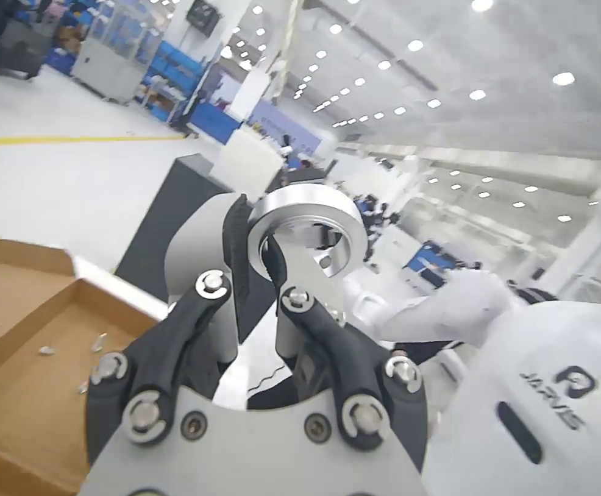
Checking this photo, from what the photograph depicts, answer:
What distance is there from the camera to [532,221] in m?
6.853

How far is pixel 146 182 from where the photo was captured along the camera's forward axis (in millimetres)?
3132

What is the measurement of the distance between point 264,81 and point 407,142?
4001mm

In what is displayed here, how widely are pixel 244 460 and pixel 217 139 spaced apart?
7.268m

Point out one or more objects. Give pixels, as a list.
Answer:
- silver metal ring (347,247)

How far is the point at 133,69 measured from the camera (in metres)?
4.822

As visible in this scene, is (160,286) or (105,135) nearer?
(160,286)

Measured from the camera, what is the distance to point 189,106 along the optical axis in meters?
5.968

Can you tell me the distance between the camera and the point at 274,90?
282.97 inches

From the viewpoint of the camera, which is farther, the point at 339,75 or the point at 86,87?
the point at 339,75

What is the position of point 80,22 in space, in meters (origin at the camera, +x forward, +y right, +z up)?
(4.368, -4.057, 4.218)

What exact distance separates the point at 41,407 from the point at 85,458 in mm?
101

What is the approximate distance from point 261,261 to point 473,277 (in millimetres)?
521

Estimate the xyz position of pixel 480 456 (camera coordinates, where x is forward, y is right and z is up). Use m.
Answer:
(0.360, 0.203, -0.236)

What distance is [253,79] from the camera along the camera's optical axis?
679.5 cm

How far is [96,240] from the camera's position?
1.848 m

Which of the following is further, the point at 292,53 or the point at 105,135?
the point at 292,53

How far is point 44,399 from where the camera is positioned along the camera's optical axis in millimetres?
397
